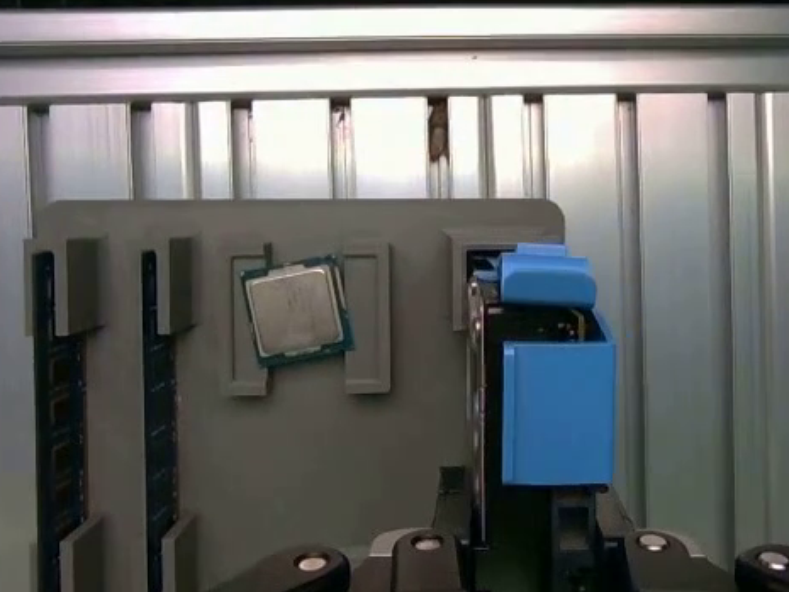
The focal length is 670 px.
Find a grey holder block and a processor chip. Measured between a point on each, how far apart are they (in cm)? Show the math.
Grey holder block: at (367, 258), depth ≈ 26.6 cm
Processor chip: at (296, 304), depth ≈ 25.5 cm
Difference in the image plane ≈ 3.0 cm
Depth difference = 26.6 − 25.5 = 1.1 cm
Total distance = √(difference in the image plane² + depth difference²) = √(3.0² + 1.1²) = 3.2 cm
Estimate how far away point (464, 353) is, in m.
0.27
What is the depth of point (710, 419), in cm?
29.0
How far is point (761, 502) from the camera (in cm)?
29.2
